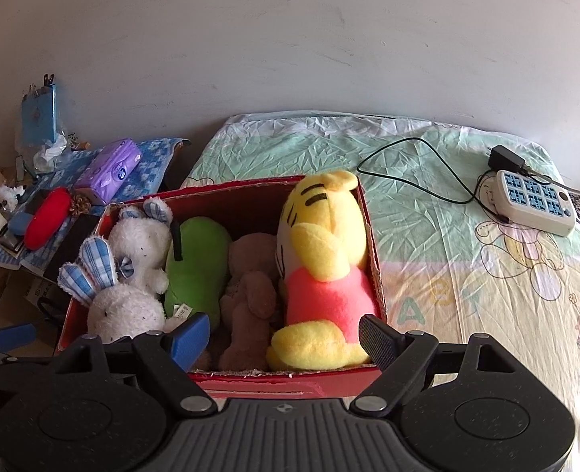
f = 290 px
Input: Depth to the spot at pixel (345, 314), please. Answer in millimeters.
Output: I'd estimate 192 millimetres.
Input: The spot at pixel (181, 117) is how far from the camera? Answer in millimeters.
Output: Looks like 703 millimetres.
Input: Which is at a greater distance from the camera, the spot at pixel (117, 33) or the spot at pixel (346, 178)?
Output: It would be the spot at pixel (117, 33).
